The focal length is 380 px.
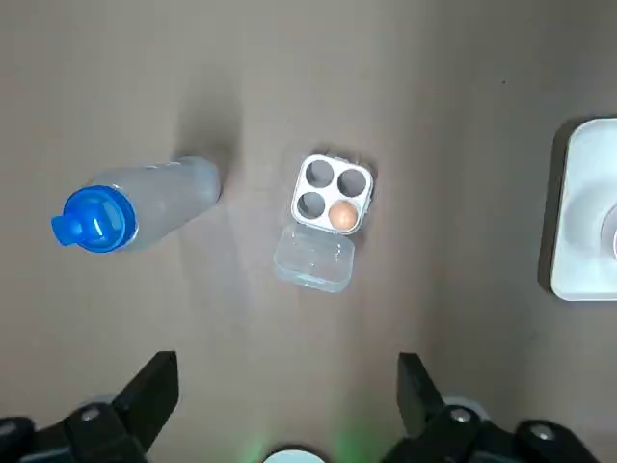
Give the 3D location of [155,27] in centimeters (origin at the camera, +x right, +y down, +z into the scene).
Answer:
(-21.6, -29.3, 51.9)

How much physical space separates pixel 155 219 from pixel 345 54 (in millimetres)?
336

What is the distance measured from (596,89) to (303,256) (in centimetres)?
45.3

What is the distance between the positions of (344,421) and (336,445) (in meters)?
0.055

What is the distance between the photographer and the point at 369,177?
1.694 ft

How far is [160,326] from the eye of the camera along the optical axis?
0.642 m

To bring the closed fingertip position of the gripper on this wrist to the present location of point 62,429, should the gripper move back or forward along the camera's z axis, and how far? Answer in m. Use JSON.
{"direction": "back", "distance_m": 0.063}

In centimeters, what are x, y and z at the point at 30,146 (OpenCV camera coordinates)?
(-43.4, -14.1, 57.5)

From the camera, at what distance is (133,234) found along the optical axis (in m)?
0.357

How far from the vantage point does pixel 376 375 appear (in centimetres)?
63.5

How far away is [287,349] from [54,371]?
43.8cm

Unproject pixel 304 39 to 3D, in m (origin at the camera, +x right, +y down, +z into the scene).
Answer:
(-0.008, -0.271, 0.509)

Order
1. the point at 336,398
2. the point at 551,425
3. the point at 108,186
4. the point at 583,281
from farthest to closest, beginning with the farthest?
the point at 336,398 → the point at 583,281 → the point at 108,186 → the point at 551,425

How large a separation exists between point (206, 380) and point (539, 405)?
574mm

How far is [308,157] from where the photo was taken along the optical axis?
20.43 inches

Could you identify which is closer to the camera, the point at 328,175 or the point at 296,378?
the point at 328,175

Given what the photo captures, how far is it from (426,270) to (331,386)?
0.855 ft

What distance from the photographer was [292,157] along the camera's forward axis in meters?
0.553

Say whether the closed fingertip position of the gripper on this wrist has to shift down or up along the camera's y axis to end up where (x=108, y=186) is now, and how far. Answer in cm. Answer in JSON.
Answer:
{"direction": "up", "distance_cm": 9.8}

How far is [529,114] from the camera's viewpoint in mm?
513

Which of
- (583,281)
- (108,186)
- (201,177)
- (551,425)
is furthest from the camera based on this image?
(583,281)

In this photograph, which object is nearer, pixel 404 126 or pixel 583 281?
pixel 404 126

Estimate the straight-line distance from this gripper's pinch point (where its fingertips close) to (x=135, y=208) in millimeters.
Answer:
267

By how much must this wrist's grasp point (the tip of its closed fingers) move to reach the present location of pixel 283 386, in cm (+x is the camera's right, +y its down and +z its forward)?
(-3.8, 21.1, 49.8)

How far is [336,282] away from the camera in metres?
0.465

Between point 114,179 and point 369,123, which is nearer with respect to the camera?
point 114,179

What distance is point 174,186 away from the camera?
436mm
